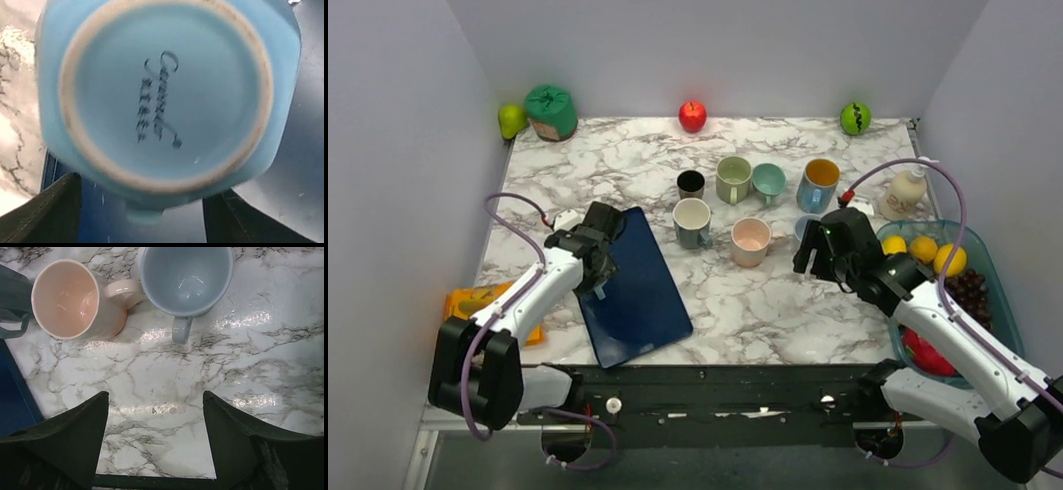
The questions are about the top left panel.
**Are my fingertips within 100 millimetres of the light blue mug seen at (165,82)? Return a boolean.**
True

